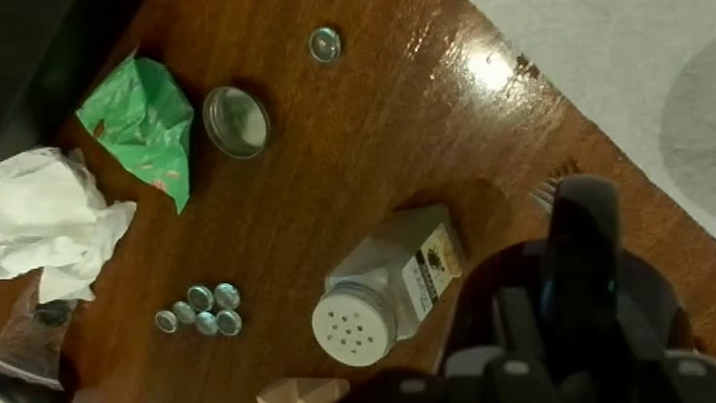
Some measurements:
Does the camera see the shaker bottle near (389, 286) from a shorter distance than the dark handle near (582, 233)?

No

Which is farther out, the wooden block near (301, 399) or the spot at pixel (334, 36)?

The wooden block near (301, 399)

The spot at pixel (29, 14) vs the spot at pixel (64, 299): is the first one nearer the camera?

Yes

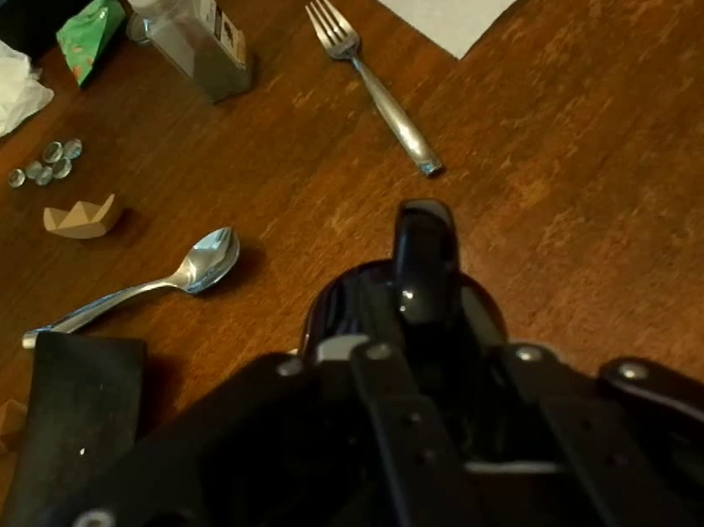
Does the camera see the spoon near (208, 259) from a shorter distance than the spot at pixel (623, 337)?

No

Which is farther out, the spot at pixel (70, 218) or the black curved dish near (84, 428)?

The spot at pixel (70, 218)

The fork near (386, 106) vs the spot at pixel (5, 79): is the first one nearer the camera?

Yes

